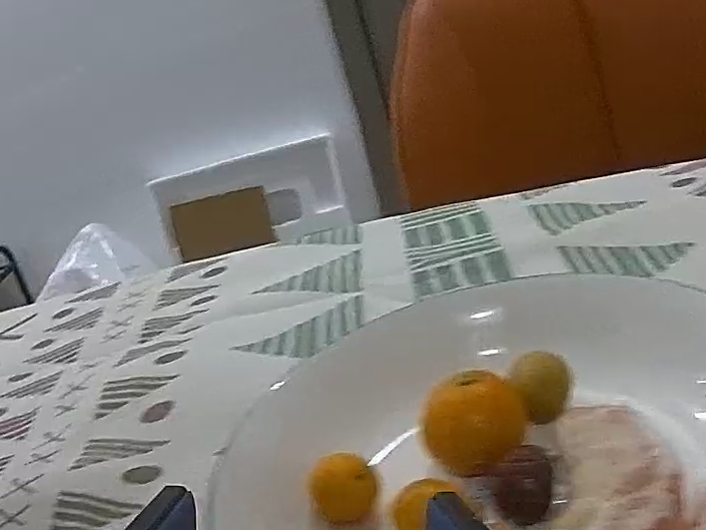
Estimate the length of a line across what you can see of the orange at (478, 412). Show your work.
Real size ~ 3.7 cm
Edges: (431, 453), (510, 386)
Apparent size = sqrt((510 - 431)**2 + (453 - 386)**2) = 104 px
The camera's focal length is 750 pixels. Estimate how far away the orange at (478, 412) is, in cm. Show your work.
Distance from the camera = focal length * real size / apparent size = 750 * 3.7 / 104 = 26.7 cm
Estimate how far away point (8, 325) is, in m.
0.58
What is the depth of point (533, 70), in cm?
70.7
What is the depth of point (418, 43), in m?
0.70
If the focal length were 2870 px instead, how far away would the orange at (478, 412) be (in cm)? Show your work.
Distance from the camera = focal length * real size / apparent size = 2870 * 3.7 / 104 = 102.1 cm
